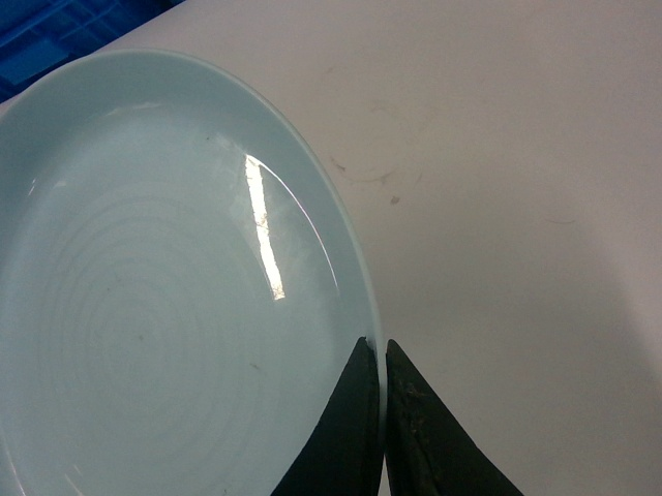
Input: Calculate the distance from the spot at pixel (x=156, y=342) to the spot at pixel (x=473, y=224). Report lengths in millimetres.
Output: 184 millimetres.
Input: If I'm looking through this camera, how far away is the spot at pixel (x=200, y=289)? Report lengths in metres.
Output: 0.124 metres.
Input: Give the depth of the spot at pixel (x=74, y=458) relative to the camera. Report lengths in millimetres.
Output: 140 millimetres.
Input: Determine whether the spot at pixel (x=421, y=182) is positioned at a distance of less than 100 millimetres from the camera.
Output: No.
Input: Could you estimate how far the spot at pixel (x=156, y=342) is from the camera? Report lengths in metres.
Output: 0.129 metres.
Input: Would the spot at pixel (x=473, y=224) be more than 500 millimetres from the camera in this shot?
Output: No.
